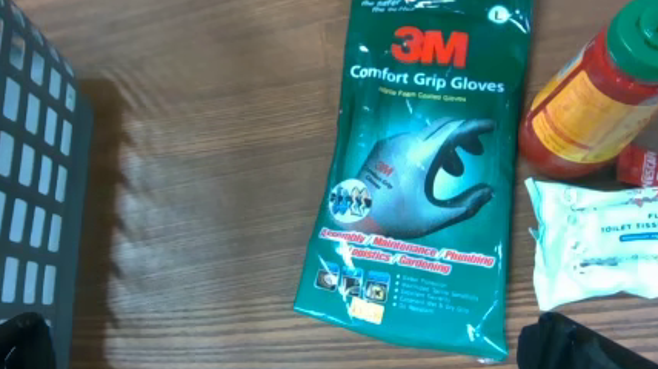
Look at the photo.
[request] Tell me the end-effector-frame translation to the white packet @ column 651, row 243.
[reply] 213 mm to the right / 102 mm down / 174 mm forward
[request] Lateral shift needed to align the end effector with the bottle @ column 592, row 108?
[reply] 156 mm to the right
